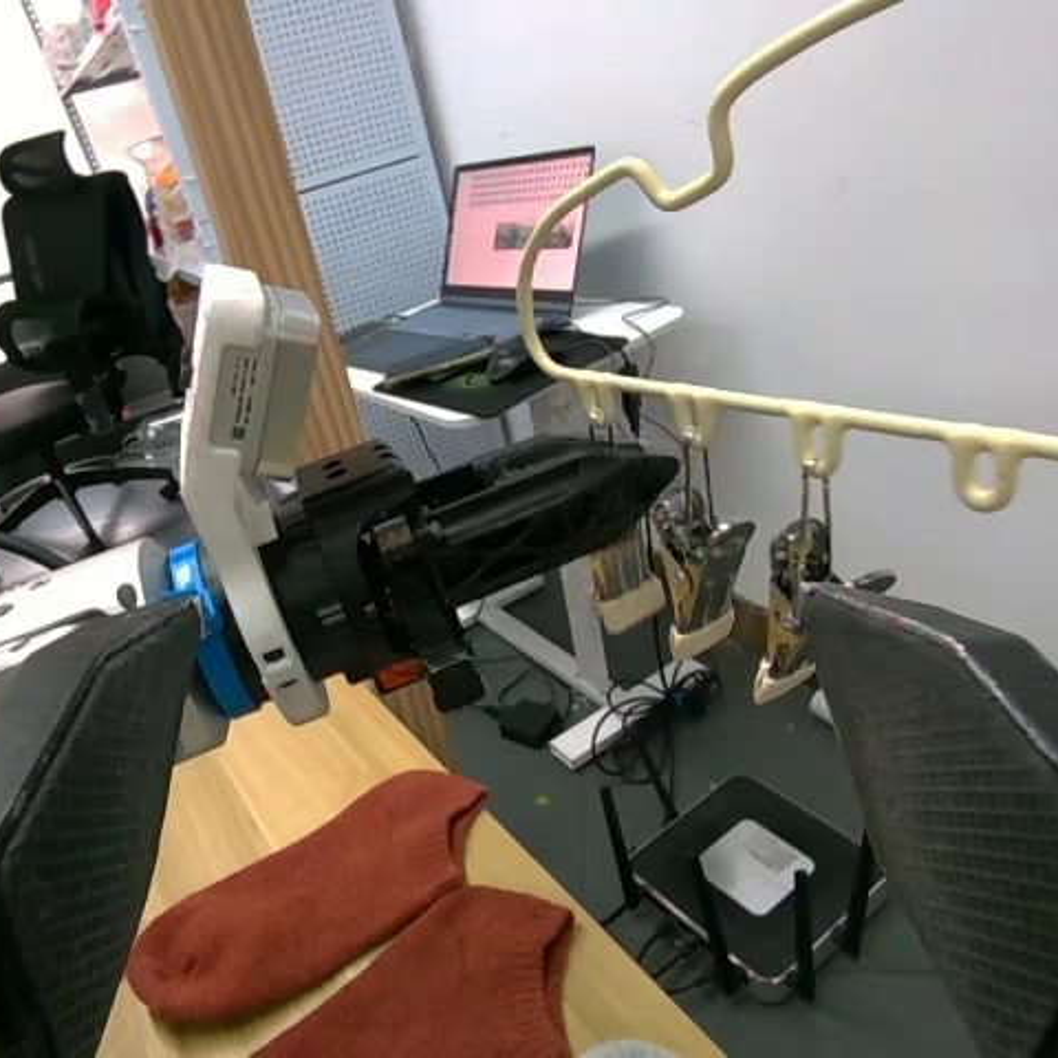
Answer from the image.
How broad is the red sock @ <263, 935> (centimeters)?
6.6
